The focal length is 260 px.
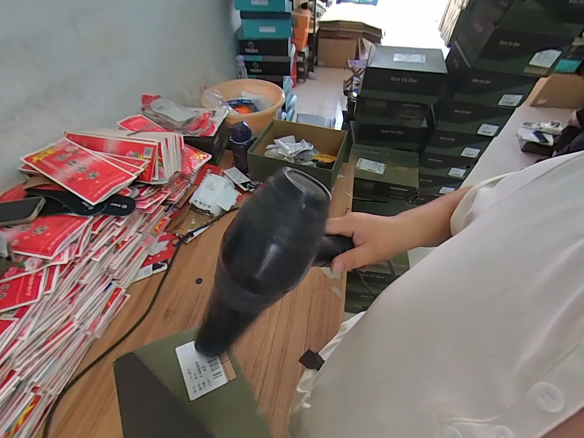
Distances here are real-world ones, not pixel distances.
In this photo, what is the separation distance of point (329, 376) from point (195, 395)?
0.16 meters

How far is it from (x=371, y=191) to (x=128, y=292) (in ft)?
3.32

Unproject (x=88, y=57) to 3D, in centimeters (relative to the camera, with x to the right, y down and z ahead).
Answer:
(-65.3, -51.6, 82.6)

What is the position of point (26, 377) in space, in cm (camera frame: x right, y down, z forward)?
(-51.3, 30.5, 49.8)

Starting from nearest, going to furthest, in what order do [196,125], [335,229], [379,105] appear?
[335,229] → [196,125] → [379,105]

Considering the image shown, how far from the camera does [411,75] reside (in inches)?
42.00

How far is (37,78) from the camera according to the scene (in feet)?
2.32

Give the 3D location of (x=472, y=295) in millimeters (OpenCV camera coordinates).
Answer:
(137, 58, 196)

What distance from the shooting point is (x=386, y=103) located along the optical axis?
118.2cm

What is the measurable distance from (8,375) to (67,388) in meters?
0.14

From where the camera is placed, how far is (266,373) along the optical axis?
59.5 cm

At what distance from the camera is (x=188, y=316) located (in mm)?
691

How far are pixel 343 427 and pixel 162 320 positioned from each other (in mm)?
589

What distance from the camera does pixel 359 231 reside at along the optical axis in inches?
12.09

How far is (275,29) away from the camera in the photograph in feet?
5.43

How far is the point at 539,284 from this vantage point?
6.59 inches

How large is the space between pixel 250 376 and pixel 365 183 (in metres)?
0.91

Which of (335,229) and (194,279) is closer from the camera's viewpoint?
(335,229)

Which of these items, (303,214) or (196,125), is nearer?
(303,214)

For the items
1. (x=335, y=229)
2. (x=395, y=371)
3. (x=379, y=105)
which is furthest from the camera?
(x=379, y=105)

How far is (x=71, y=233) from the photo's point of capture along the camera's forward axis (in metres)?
0.55

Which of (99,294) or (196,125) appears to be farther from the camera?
(196,125)

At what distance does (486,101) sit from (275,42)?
133.1 cm
